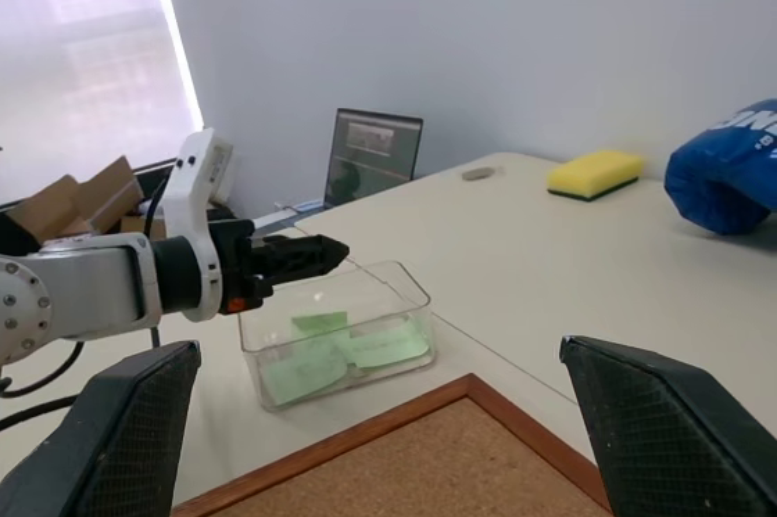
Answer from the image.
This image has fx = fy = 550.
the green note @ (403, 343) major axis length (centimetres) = 6.4
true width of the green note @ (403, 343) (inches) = 1.1
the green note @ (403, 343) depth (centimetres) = 45.1
